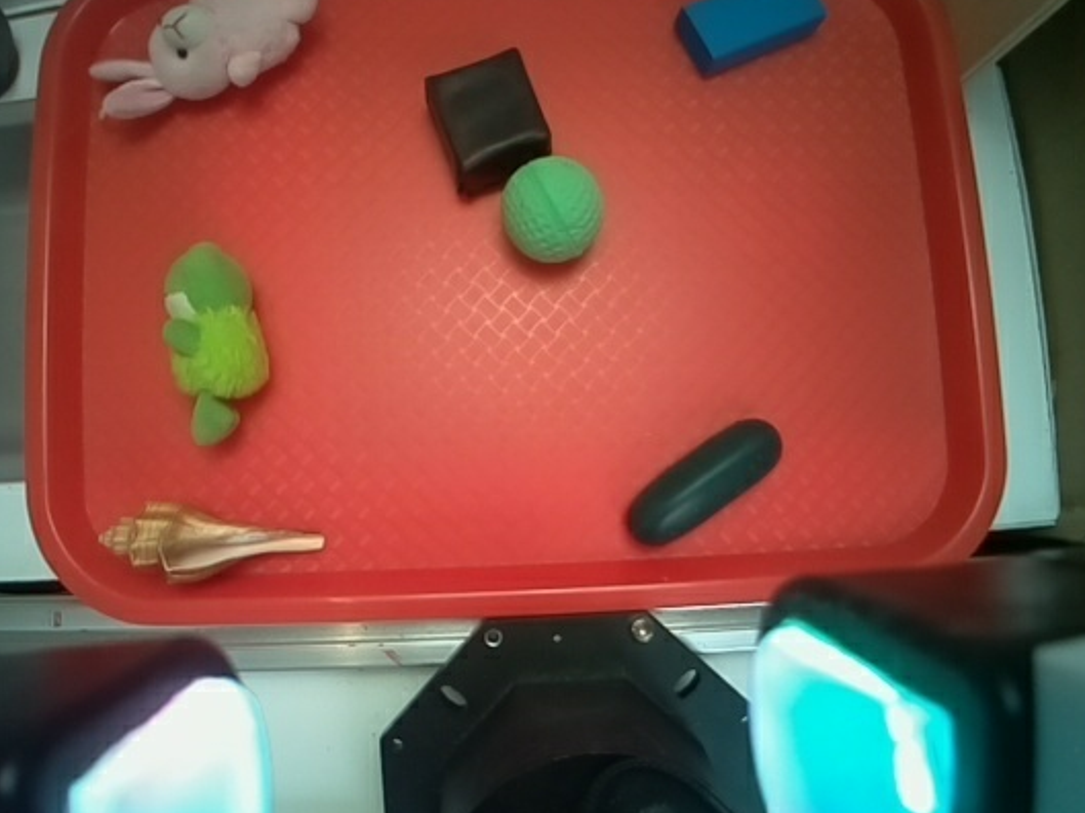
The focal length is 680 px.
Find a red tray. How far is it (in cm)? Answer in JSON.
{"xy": [464, 413], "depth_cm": 29.1}
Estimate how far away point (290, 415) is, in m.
0.29
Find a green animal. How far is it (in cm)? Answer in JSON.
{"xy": [214, 335], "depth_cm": 25.5}
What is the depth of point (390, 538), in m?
0.29
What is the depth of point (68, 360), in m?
0.28
